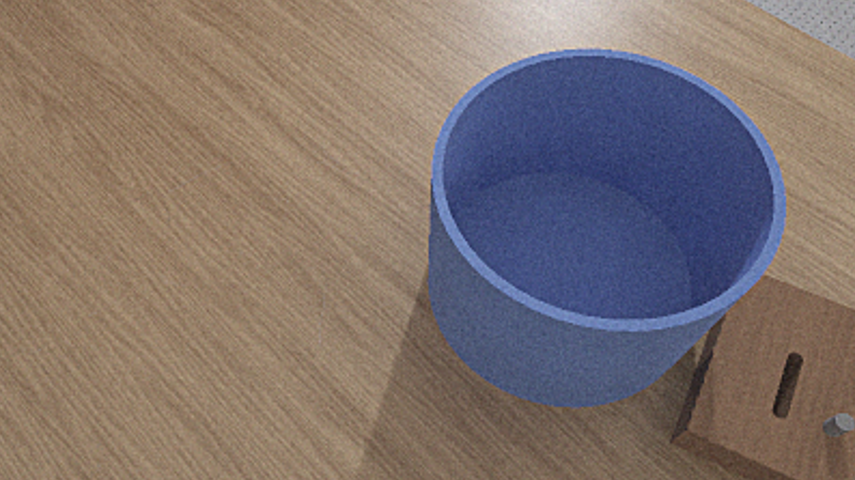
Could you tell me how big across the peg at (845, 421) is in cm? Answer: 0.7
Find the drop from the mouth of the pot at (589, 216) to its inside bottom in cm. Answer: 8.0
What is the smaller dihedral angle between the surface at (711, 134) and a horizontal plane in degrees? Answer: 90
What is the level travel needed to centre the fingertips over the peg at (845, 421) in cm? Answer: 18.2
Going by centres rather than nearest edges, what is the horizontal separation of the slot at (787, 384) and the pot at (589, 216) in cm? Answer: 10.5
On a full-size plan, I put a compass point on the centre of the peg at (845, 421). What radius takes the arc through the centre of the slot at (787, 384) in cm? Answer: 2.3
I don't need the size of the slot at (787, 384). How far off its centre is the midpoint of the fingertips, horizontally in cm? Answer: 17.8
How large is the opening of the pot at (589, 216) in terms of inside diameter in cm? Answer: 12.4
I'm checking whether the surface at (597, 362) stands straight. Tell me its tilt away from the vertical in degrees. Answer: 1
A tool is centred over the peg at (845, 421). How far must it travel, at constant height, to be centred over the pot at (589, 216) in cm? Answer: 12.7
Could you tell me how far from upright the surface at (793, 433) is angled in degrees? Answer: 90
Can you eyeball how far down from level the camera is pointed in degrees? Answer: 58
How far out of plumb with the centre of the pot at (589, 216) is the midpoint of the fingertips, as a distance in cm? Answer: 16.3
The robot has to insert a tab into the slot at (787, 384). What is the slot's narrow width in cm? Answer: 0.6
